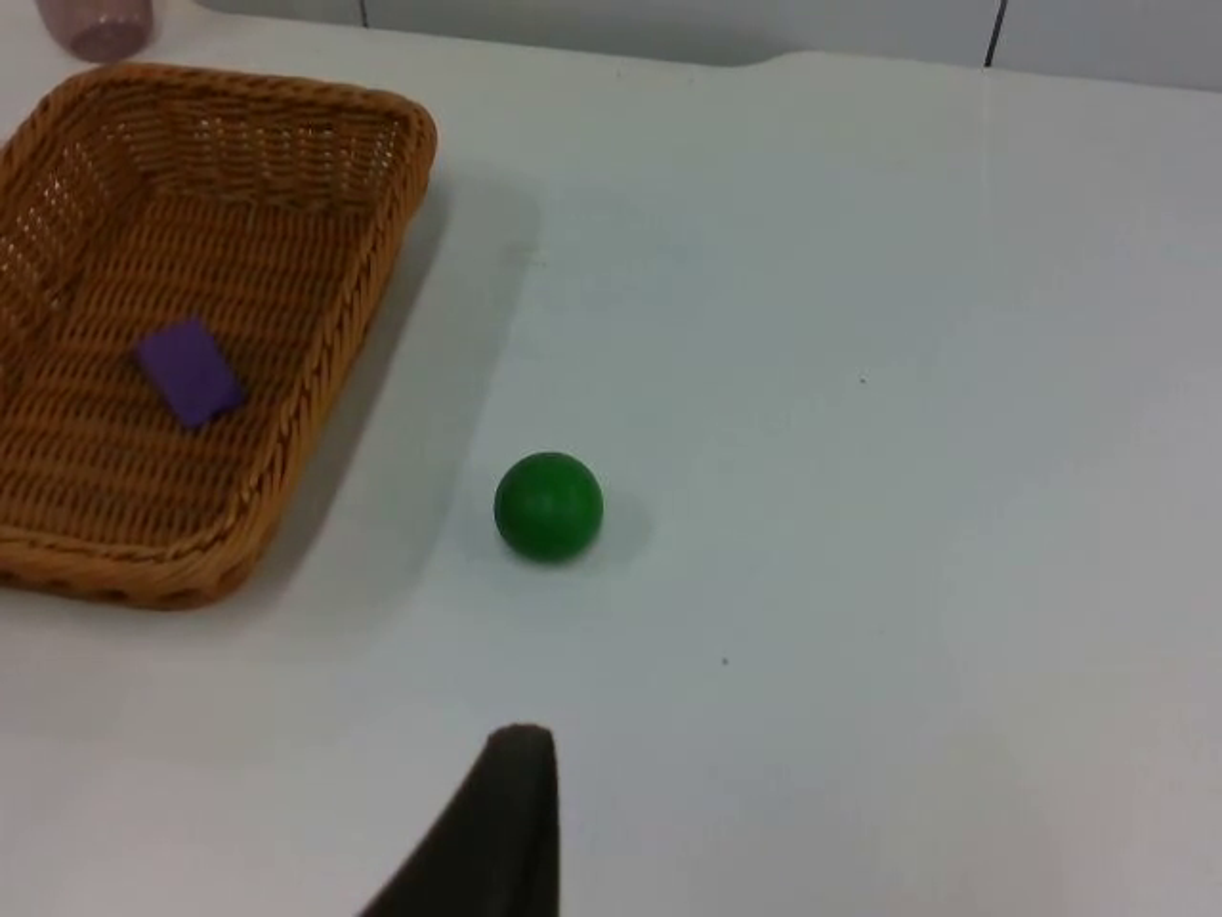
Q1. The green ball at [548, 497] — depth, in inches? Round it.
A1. About 18 in.

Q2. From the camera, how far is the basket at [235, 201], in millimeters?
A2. About 613 mm.

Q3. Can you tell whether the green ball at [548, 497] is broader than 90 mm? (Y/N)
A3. N.

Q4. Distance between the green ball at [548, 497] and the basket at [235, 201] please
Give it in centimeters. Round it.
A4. About 28 cm.

